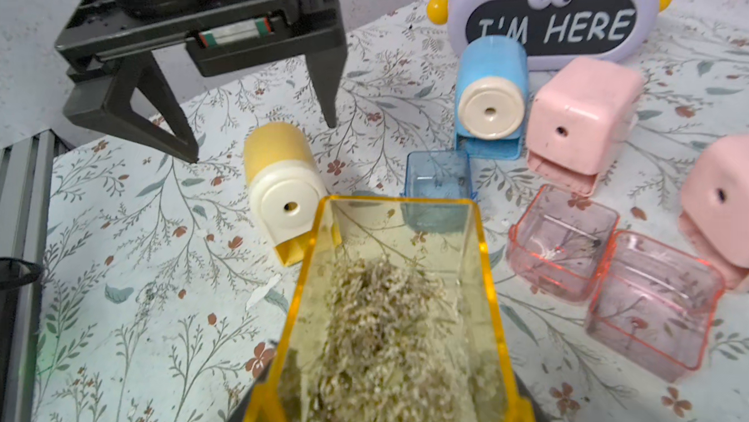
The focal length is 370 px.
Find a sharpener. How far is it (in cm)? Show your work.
Position in the image: (494, 74)
Opposite edges: (455, 97), (526, 97)
Apparent span = 526 - 455 = 71 px
Real span ≈ 5.0 cm
Depth = focal length * real span / apparent span = 370 * 5.0 / 71 = 26.1 cm
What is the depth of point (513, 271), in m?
0.26
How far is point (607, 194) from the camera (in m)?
0.29
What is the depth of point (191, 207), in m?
0.34
